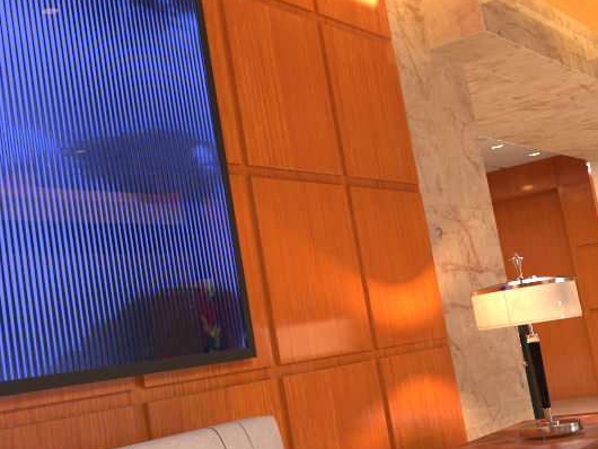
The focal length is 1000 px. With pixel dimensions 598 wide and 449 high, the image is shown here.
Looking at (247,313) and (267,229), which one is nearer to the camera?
(247,313)

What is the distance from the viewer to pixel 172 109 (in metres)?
3.57

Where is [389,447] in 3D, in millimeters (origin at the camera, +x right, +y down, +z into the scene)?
(394, 977, 4487)

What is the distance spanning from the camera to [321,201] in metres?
4.43

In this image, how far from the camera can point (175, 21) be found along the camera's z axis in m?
3.69

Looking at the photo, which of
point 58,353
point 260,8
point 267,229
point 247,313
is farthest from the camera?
point 260,8

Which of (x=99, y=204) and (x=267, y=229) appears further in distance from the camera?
(x=267, y=229)

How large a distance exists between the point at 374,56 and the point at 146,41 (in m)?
1.92

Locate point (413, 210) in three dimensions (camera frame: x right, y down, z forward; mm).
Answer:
(582, -74, 5194)

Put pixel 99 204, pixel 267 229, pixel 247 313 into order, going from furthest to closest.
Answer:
pixel 267 229
pixel 247 313
pixel 99 204

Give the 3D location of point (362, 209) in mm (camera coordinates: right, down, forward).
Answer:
(296, -73, 4736)

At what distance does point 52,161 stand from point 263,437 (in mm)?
1116

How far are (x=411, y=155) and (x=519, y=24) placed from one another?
4.96 feet

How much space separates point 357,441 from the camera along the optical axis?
14.0ft

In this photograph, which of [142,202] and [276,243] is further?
[276,243]

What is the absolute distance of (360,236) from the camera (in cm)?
466

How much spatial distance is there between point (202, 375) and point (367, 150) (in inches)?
70.4

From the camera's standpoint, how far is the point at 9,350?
8.93 feet

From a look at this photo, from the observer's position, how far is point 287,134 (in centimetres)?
430

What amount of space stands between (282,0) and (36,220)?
6.64 ft

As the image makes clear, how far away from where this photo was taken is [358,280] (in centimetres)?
456

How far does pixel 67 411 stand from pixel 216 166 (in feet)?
3.79

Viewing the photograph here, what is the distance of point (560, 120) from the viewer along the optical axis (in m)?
8.84
